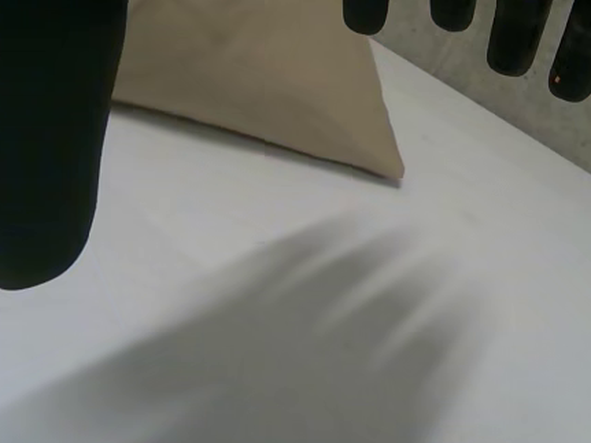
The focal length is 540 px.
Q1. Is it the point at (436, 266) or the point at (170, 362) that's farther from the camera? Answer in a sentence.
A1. From the camera's viewpoint, the farther of the point at (436, 266) and the point at (170, 362) is the point at (436, 266).

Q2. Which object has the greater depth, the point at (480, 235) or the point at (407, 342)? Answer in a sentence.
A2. Comparing how far the point at (480, 235) and the point at (407, 342) are from the camera, the farther is the point at (480, 235).

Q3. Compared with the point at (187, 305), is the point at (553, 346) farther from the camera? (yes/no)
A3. yes

